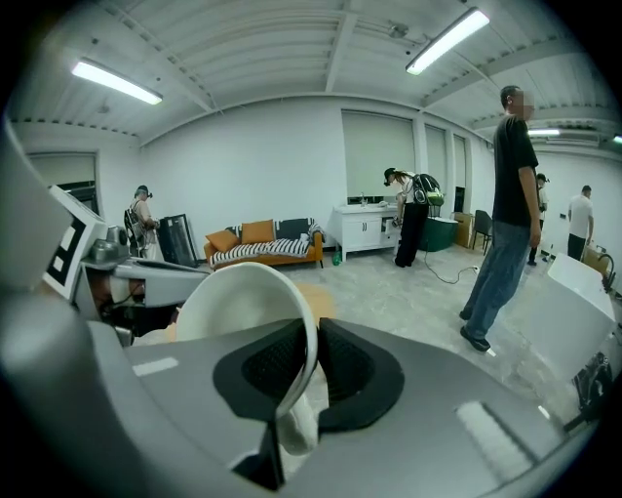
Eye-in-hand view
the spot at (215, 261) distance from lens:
1.84 meters
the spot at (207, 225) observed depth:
2.32 meters
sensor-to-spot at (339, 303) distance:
1.34 meters
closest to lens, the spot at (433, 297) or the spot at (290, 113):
the spot at (433, 297)
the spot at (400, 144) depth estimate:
2.11 meters
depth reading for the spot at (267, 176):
2.13 meters
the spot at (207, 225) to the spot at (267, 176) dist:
1.40 meters
